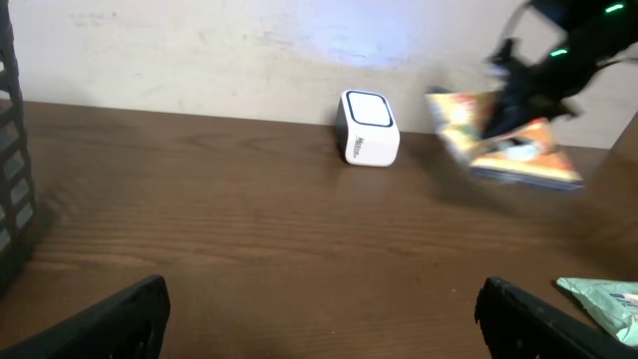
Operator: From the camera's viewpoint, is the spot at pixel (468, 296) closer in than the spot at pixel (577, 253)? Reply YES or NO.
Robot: YES.
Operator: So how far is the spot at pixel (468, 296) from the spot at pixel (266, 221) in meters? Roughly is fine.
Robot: About 0.23 metres.
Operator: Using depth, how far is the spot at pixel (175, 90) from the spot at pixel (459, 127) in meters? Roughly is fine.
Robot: About 0.45 metres.
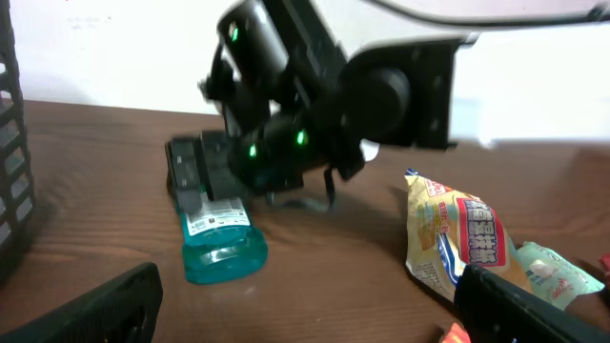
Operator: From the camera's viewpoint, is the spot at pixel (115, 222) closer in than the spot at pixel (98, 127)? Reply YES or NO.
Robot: YES.
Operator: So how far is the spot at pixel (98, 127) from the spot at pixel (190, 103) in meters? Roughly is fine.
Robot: About 0.16 metres.
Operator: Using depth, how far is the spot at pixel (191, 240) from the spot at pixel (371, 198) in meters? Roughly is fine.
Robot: About 0.27 metres.
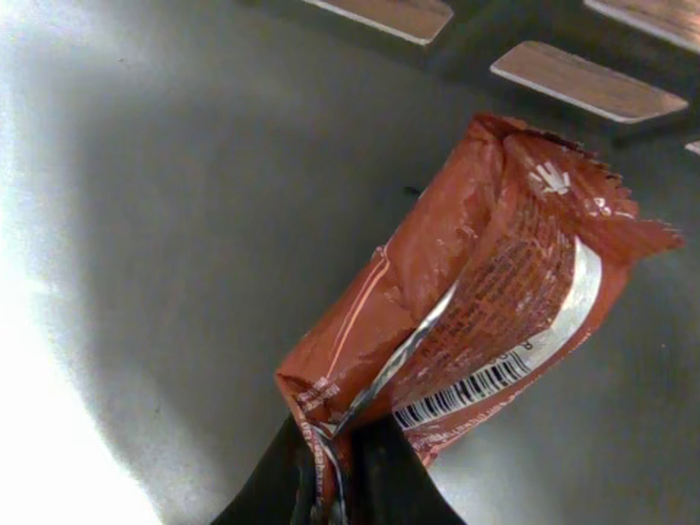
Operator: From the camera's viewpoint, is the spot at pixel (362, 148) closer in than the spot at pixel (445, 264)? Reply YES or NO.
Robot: NO.
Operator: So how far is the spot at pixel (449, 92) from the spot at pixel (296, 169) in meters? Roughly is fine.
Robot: About 0.04 metres.
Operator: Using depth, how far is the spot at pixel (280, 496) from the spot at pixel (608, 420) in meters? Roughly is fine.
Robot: About 0.12 metres.
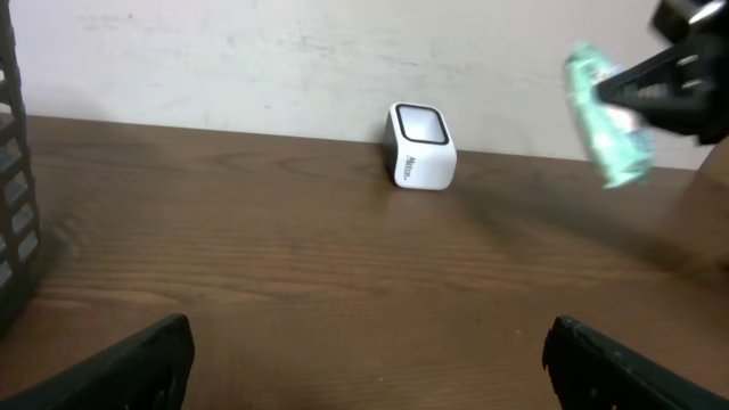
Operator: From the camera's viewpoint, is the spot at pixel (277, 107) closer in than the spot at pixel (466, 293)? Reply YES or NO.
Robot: NO.
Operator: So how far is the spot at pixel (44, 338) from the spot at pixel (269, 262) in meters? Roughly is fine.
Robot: About 0.17 metres.
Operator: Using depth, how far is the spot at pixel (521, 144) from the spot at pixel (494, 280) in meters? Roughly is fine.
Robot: About 0.41 metres.
